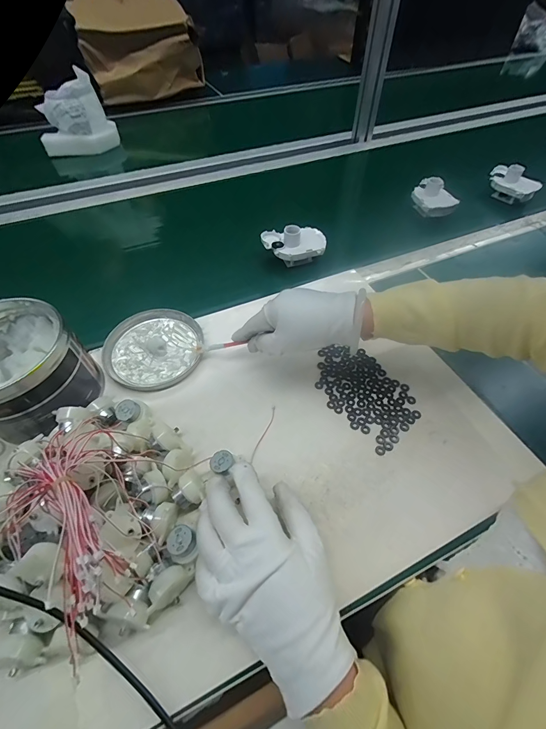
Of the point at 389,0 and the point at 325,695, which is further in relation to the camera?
the point at 389,0

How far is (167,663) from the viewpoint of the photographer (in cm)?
25.6

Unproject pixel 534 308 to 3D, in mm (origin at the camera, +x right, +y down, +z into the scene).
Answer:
(239, -51, 294)

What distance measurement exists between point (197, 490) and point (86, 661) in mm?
148

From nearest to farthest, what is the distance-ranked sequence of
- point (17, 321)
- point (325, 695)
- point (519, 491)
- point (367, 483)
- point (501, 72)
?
point (325, 695)
point (519, 491)
point (367, 483)
point (17, 321)
point (501, 72)

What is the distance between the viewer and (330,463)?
0.351 m

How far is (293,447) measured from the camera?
0.365 m

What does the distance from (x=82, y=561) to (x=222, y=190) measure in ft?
4.752

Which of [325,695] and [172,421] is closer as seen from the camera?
[325,695]

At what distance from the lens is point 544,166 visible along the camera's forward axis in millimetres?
761

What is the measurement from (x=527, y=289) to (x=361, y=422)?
0.679 feet

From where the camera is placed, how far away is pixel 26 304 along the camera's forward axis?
0.360 m

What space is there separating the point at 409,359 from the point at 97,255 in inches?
61.69

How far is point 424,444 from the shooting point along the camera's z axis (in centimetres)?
36.1

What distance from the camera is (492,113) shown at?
3.167 feet

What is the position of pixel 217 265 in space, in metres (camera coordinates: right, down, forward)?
(-0.280, -0.500, 1.633)

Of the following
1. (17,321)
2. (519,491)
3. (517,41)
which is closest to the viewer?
(519,491)

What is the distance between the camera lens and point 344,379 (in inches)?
16.26

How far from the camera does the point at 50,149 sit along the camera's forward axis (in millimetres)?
770

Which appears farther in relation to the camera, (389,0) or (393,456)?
(389,0)

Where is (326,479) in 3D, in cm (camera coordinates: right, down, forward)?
(5.6, 12.2, 34.1)

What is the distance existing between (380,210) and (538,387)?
78.7 cm

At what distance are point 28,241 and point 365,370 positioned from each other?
5.269 feet
